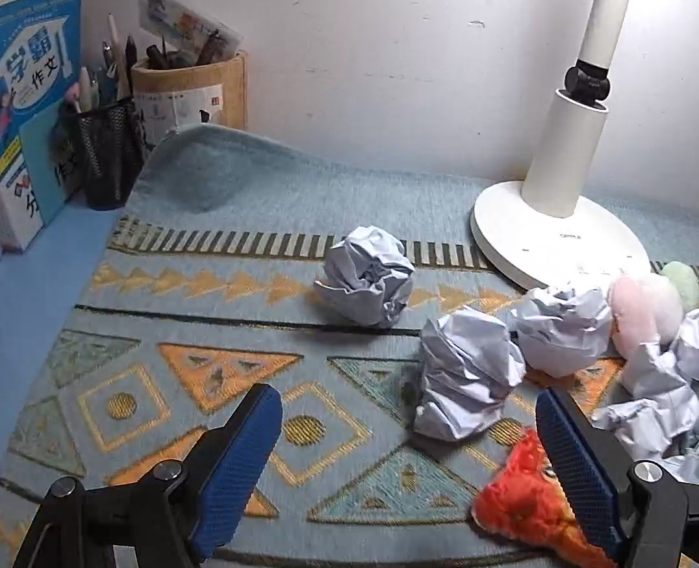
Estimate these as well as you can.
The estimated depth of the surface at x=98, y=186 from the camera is 12.1 inches.
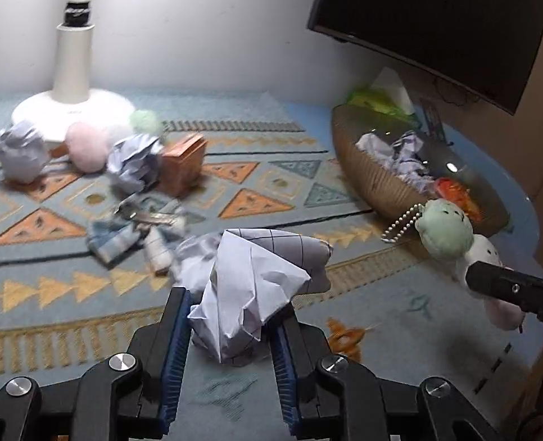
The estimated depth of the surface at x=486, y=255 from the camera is 6.9 inches.
